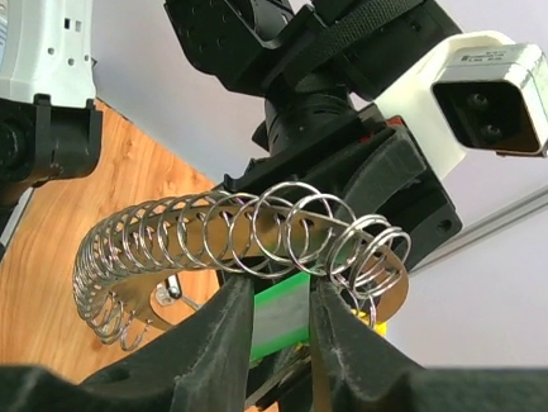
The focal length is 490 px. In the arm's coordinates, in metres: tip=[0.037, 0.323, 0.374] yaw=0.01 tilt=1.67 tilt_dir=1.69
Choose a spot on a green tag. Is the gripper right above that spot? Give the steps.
Green tag: at (281, 306)
Where the gripper would land: (279, 285)
Offset right in the image ≈ -0.001 m
Offset up in the image ≈ -0.010 m
Image right, in the arm's axes = (cos(yaw), sin(yaw)) = (cos(0.01), sin(0.01)) = (1.000, 0.010)
Image up, in the arm's axes = (-sin(yaw), cos(yaw)) = (-0.010, 1.000)
Move = offset right · image right + offset up · image up = -0.001 · (1.000, 0.010) + (-0.010) · (-0.010, 1.000) = (-0.001, -0.010) m
New position = tip + move = (0.037, 0.323) + (-0.001, -0.010) = (0.036, 0.313) m
Distance to move = √((-0.001)² + (-0.010)²) = 0.010 m
Lined up (within 0.02 m)? 0.010 < 0.02, so yes
